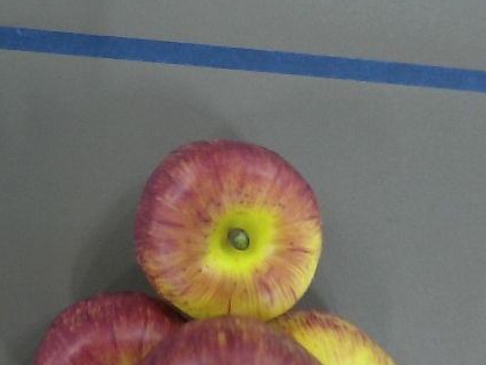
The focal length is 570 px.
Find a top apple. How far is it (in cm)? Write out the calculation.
Position in the image: (229, 231)
Opposite edges: (135, 227), (321, 230)
Size in the image = sqrt((321 - 135)**2 + (230 - 227)**2) = 186 px
Real size ~ 6.4 cm
Depth = focal length * real size / size in the image = 570 * 6.4 / 186 = 19.6 cm
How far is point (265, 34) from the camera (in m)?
0.24
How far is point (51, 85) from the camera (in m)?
0.23
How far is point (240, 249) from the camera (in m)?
0.19
